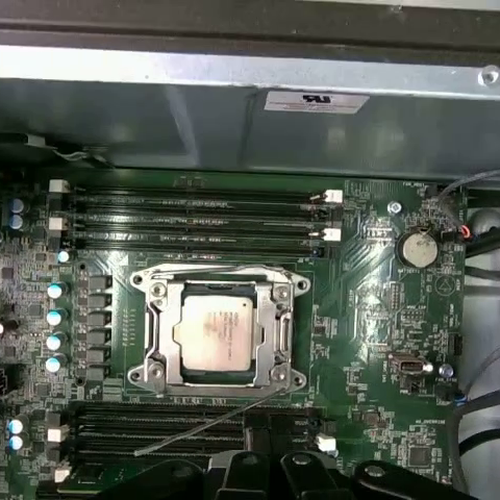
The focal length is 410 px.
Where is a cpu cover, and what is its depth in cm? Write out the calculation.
Pixel: (270, 314)
Edges: (145, 329), (292, 333)
Size in the image = √((292 - 145)² + (333 - 329)²) = 147 px
True size ≈ 8.3 cm
Distance from the camera = focal length · true size / size in the image = 410 · 8.3 / 147 = 23.1 cm
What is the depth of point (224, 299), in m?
0.229
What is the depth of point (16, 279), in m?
0.235
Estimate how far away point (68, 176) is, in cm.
23.3
